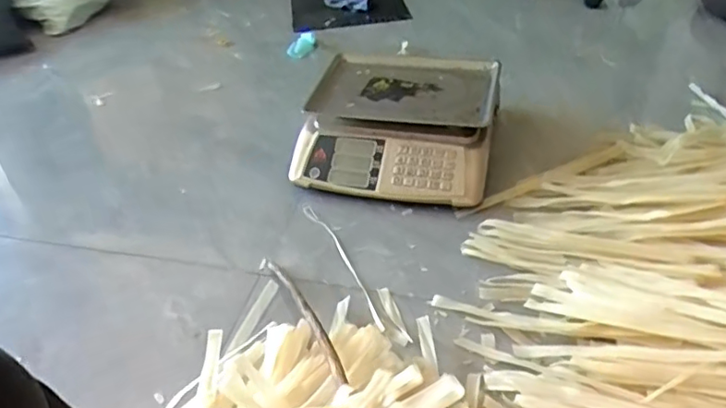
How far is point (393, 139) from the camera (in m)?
1.042
